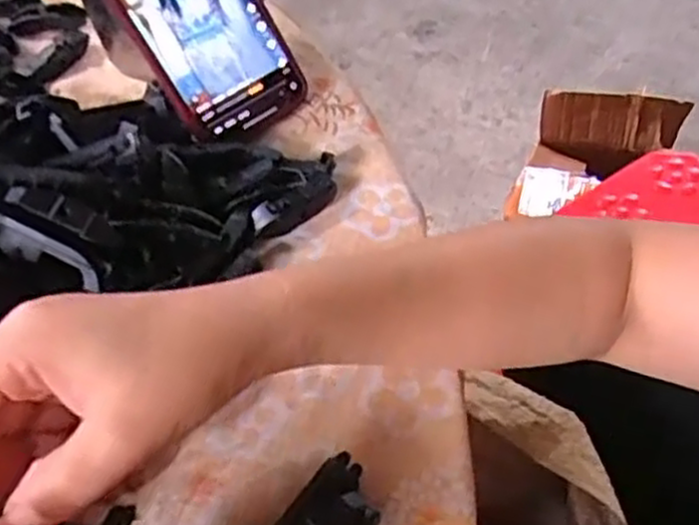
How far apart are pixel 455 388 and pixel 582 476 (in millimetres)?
173

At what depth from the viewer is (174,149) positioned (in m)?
0.420

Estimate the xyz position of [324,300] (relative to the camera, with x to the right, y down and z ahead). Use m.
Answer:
(-0.008, 0.015, 0.291)

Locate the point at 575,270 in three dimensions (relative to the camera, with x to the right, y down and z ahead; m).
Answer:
(0.111, 0.004, 0.351)

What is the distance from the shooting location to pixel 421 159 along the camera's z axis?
4.765ft

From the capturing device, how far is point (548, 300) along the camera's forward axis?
338 millimetres

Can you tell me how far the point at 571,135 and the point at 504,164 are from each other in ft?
0.773

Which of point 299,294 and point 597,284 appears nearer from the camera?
point 299,294

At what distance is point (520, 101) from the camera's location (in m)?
1.520

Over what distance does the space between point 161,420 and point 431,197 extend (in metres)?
1.177

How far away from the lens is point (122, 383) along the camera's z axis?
0.839 ft

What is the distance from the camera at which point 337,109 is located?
480 millimetres

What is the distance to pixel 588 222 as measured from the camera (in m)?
0.373

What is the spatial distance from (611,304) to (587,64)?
4.600 ft

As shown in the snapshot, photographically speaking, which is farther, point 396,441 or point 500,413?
point 500,413

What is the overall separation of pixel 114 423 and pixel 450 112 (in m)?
1.332

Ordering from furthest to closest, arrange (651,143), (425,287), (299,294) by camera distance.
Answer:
(651,143) > (425,287) > (299,294)

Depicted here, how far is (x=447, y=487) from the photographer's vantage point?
322 millimetres

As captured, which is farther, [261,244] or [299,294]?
[261,244]

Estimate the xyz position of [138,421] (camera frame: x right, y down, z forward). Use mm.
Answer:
(-66, 51, 254)

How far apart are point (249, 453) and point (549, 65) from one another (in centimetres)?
143.7

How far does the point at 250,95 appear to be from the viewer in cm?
46.3

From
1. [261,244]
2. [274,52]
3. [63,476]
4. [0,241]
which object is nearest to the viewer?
[63,476]
